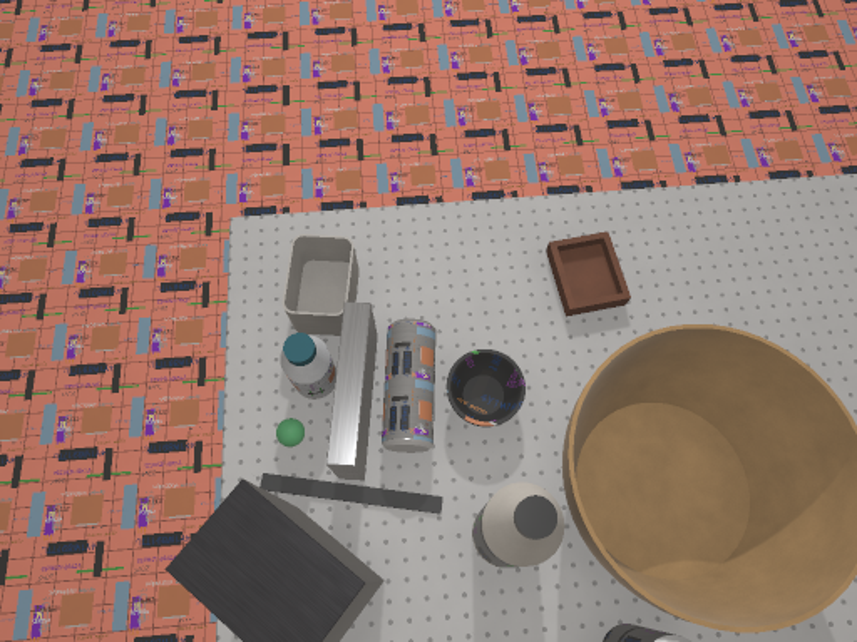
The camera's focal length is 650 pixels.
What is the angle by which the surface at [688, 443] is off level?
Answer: 0 degrees
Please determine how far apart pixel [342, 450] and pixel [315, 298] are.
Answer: 220 millimetres
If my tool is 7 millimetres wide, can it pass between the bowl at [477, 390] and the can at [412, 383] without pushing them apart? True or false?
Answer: True
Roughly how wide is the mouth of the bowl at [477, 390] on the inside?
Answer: 74 millimetres
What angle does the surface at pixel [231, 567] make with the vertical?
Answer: 90 degrees
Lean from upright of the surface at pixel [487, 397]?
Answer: 90 degrees
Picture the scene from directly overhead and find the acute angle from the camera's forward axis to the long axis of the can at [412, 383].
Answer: 1 degree
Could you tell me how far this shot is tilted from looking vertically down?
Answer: 21 degrees
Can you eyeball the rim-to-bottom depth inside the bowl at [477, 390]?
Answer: 32 millimetres
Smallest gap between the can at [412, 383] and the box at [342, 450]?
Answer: 13 millimetres
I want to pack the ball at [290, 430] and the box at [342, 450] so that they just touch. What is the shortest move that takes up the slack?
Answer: 39 millimetres
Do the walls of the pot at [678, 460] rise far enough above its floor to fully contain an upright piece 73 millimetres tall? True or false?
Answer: True
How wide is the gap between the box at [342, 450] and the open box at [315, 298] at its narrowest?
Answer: 6 millimetres
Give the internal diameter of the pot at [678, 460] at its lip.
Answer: 243 millimetres
